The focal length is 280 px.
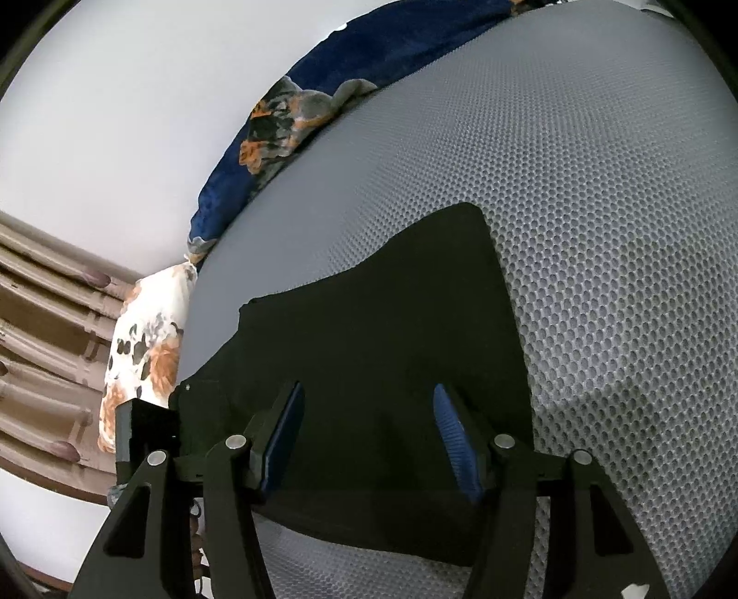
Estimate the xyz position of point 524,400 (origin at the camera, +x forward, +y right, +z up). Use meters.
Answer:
(0.117, 0.075, -0.042)

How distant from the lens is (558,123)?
0.14 metres

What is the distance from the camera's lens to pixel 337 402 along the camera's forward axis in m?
0.19

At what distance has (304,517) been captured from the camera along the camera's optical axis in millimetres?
164

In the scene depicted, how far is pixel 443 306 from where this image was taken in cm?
16.2

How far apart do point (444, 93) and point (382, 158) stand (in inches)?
4.40

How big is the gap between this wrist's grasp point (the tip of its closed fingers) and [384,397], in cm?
4.4

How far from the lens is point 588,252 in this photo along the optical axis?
11.8 cm

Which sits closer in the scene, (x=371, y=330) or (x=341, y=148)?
(x=371, y=330)

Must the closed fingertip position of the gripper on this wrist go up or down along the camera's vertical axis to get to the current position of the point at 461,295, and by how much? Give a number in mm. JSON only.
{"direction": "up", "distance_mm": 46}

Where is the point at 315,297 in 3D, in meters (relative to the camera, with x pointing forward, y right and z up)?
(0.251, -0.046, 0.013)

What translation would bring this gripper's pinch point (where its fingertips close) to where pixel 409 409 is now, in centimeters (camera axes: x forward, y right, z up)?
(2.6, 2.3, -1.9)

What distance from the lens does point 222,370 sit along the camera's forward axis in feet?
1.10

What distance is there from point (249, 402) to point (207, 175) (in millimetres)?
594

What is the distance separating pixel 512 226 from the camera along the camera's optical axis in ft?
0.51

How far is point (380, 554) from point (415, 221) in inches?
9.61

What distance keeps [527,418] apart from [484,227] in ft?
0.37

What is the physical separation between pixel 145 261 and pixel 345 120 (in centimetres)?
95.4

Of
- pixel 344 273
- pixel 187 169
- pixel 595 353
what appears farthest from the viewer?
pixel 187 169

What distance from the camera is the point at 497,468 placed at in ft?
0.21

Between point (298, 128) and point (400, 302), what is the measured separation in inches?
15.40

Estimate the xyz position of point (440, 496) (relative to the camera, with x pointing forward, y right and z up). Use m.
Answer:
(0.111, 0.035, -0.087)

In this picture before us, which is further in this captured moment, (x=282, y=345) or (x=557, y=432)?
(x=282, y=345)

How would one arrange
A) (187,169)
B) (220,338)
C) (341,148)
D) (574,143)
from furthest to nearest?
(187,169) → (220,338) → (341,148) → (574,143)

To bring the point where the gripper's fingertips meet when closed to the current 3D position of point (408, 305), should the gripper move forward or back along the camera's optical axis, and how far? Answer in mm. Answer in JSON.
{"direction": "forward", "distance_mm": 50}

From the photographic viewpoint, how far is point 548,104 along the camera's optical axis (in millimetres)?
150

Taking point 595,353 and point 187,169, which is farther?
point 187,169
